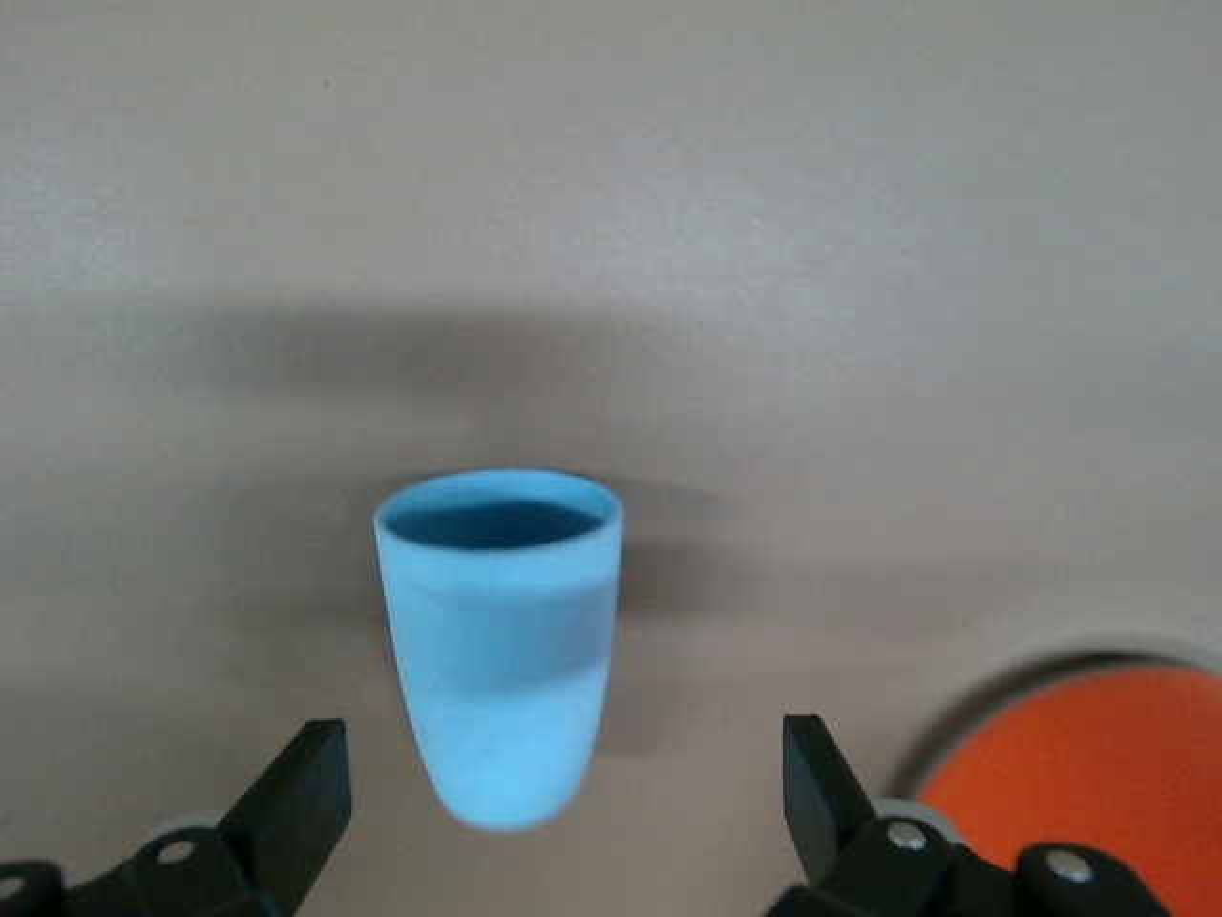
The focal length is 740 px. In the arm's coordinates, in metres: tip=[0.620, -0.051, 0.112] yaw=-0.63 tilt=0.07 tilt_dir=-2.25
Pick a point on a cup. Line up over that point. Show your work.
Cup: at (501, 642)
Spot straight below the gripper: (578, 620)
Error right in the picture ≈ -0.022 m
Error up in the picture ≈ -0.002 m
Picture right, in the arm's axes = (cos(yaw), sin(yaw)) = (cos(-0.63), sin(-0.63)) = (0.808, -0.589)
Picture up, in the arm's axes = (-sin(yaw), cos(yaw)) = (0.589, 0.808)
Move = error right × picture right + error up × picture up = -0.022 × (0.808, -0.589) + (-0.002) × (0.589, 0.808) = (-0.019, 0.011) m
New position = tip + move = (0.620, -0.051) + (-0.019, 0.011) = (0.601, -0.040) m
Distance to move = √((-0.019)² + 0.011²) = 0.022 m
Lined up before the move (within 0.02 m)? 0.022 ≥ 0.02, so no
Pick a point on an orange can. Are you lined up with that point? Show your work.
Orange can: at (1081, 746)
Spot straight below the gripper: (578, 620)
Error right in the picture ≈ 0.168 m
Error up in the picture ≈ -0.053 m
Picture right, in the arm's axes = (cos(yaw), sin(yaw)) = (cos(-0.63), sin(-0.63)) = (0.808, -0.589)
Picture up, in the arm's axes = (-sin(yaw), cos(yaw)) = (0.589, 0.808)
Move = error right × picture right + error up × picture up = 0.168 × (0.808, -0.589) + (-0.053) × (0.589, 0.808) = (0.105, -0.142) m
New position = tip + move = (0.620, -0.051) + (0.105, -0.142) = (0.725, -0.193) m
Distance to move = √(0.105² + (-0.142)²) = 0.177 m
Lined up (within 0.02 m)? 0.177 ≥ 0.02, so no
